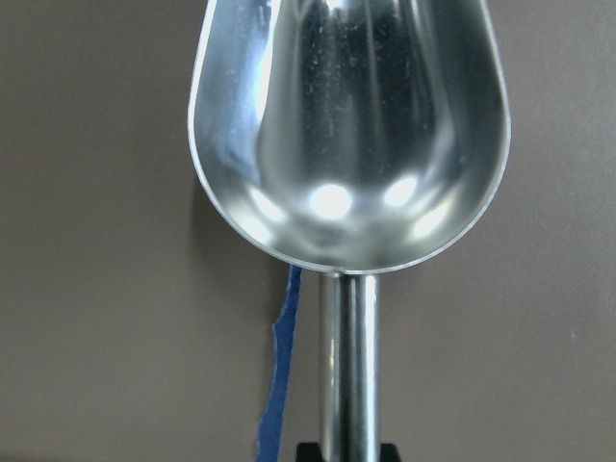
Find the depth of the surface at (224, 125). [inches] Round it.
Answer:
6 inches
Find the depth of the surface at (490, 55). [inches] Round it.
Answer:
6 inches
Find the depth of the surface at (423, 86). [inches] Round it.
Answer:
6 inches
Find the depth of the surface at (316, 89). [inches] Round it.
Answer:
6 inches
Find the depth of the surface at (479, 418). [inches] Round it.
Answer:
8 inches
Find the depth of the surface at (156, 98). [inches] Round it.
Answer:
7 inches
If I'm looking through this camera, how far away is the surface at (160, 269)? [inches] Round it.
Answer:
7 inches
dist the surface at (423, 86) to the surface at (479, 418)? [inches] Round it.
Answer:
6 inches
